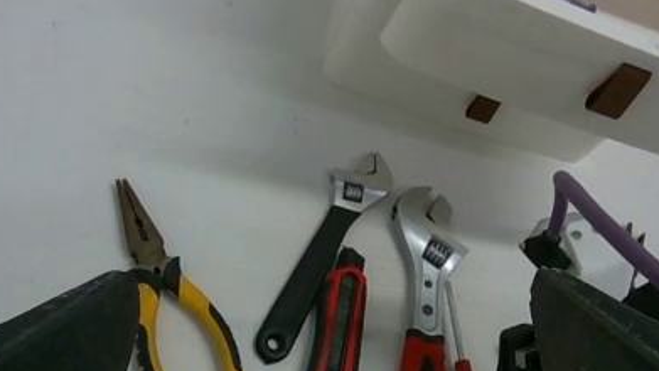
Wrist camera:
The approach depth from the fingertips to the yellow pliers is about 15.4 centimeters.
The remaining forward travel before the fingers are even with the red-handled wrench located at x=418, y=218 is 23.5 centimeters.
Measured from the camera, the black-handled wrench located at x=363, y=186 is 50.7 centimeters away.
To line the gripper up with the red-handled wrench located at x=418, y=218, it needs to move 5.2 centimeters to the right.
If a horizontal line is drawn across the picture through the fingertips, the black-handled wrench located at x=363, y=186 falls above it.
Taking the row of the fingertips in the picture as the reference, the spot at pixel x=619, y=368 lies below it.
